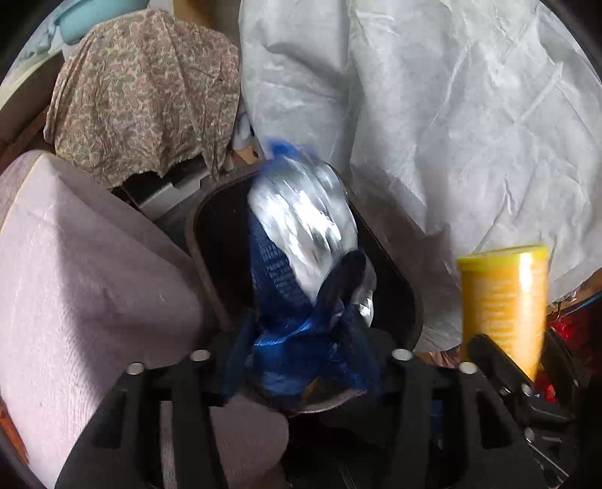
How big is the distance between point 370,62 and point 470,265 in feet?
0.749

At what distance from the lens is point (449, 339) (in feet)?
1.157

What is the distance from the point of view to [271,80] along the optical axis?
1.015ft

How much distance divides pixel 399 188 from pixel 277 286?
213 mm

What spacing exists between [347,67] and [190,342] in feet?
1.185

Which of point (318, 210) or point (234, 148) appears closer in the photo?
point (318, 210)

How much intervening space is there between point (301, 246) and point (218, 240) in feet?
0.814

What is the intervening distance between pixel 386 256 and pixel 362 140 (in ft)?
0.516

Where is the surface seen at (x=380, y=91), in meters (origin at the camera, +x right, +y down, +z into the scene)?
(0.087, -0.177, 0.199)

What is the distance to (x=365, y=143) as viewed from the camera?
273 mm

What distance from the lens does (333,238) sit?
0.117m

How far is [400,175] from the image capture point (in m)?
0.245

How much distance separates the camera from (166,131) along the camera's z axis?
1.730 ft

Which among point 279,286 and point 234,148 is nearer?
point 279,286

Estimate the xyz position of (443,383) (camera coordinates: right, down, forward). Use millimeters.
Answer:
(53, 49, 64)

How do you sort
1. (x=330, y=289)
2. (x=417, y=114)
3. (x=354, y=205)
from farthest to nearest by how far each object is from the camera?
(x=354, y=205)
(x=417, y=114)
(x=330, y=289)

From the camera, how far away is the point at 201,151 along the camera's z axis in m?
0.667

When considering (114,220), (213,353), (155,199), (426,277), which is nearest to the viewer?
(213,353)

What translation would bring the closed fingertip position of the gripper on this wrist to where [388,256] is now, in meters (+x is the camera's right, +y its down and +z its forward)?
(0.102, -0.029, 0.129)

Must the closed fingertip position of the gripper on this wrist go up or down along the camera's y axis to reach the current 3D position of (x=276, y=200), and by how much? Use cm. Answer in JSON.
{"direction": "up", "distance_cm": 6.0}

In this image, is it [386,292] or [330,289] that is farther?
[386,292]

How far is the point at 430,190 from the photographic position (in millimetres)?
226

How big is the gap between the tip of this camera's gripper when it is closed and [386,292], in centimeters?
19.3

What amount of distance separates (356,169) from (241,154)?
0.665 metres

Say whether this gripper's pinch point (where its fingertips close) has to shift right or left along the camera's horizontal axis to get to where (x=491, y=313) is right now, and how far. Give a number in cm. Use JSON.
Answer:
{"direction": "right", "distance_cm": 11.8}

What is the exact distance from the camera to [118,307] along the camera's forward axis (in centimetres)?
10.0

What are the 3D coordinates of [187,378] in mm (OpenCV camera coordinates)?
(-40, 44, 64)
